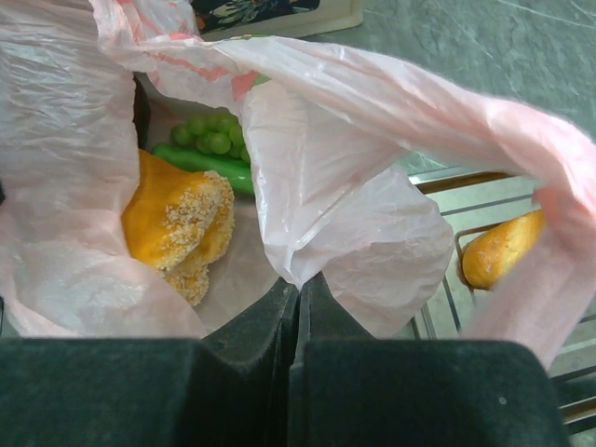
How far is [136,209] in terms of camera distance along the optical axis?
26.8cm

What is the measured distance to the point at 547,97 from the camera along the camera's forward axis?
43.5cm

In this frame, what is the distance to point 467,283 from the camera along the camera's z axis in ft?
1.236

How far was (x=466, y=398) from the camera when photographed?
3.0 cm

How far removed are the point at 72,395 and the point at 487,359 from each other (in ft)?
0.107

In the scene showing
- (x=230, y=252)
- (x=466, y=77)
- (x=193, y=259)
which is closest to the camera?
(x=193, y=259)

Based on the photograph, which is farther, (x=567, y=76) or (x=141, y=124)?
(x=567, y=76)

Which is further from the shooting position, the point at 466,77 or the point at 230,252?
the point at 466,77

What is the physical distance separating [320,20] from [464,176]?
22.6 cm

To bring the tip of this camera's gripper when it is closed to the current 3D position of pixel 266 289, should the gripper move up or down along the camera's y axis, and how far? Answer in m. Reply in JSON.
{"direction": "down", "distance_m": 0.041}

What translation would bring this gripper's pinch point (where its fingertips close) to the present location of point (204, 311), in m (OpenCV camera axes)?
(-0.084, 0.059, 0.209)

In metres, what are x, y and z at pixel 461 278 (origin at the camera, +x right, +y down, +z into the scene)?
(0.156, 0.053, 0.378)

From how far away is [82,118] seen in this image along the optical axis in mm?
256

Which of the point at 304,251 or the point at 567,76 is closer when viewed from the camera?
the point at 304,251

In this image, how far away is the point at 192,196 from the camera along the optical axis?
27.7 cm

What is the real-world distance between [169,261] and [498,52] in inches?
16.68

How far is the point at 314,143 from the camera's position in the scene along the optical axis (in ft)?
0.464

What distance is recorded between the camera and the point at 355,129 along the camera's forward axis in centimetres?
14.0

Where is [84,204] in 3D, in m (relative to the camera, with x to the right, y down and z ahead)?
(-0.132, -0.012, 0.256)

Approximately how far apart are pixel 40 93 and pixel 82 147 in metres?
0.038

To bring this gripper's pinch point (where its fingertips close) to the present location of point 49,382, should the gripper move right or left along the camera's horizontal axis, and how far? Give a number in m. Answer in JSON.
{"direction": "left", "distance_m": 0.022}

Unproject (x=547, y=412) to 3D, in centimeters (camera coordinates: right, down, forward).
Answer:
(1.9, 1.4, 2.9)

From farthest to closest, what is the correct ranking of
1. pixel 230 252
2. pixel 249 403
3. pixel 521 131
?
pixel 230 252, pixel 521 131, pixel 249 403

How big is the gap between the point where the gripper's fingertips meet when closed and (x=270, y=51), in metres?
0.079

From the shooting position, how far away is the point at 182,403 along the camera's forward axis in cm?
3.2

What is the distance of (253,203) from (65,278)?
0.182 meters
